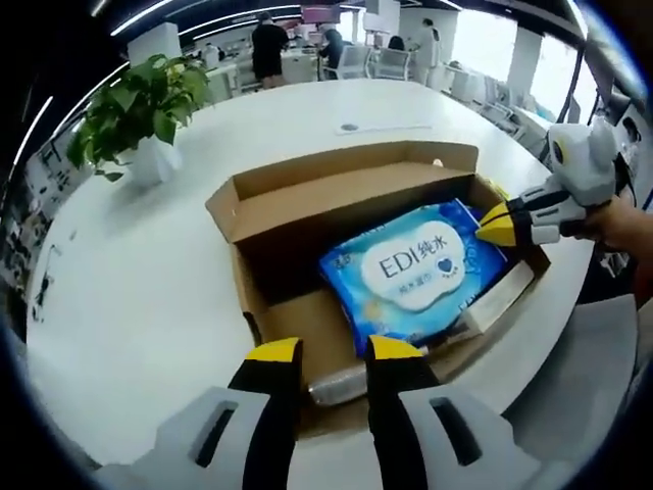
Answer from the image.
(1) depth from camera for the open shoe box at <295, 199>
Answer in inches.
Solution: 9.2in.
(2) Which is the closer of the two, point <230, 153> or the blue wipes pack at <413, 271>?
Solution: The blue wipes pack at <413, 271>.
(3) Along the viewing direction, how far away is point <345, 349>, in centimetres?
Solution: 19.2cm.
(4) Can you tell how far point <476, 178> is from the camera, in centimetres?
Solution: 22.2cm.
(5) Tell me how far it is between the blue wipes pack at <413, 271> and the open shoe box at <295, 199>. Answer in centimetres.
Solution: 14.6cm.
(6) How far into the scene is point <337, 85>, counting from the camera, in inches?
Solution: 29.4in.
